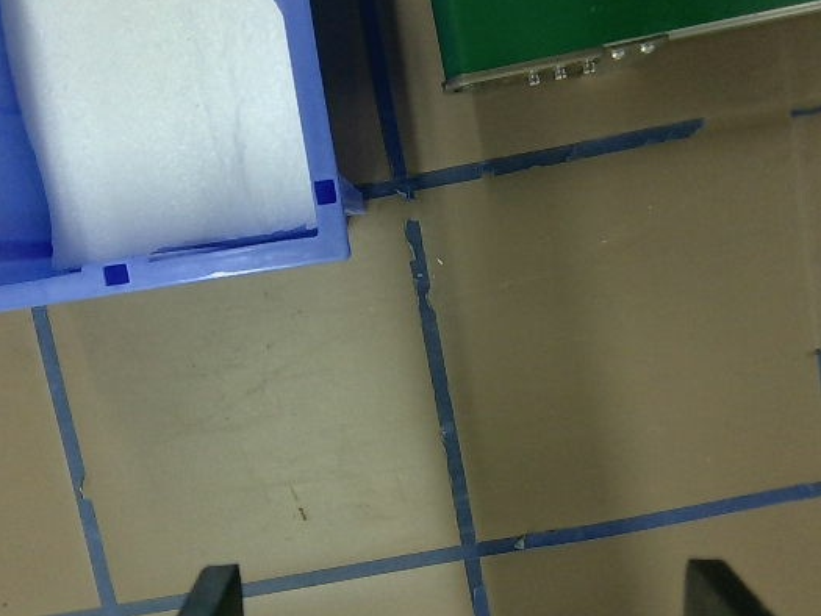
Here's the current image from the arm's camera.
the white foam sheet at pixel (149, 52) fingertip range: 14.0 in.
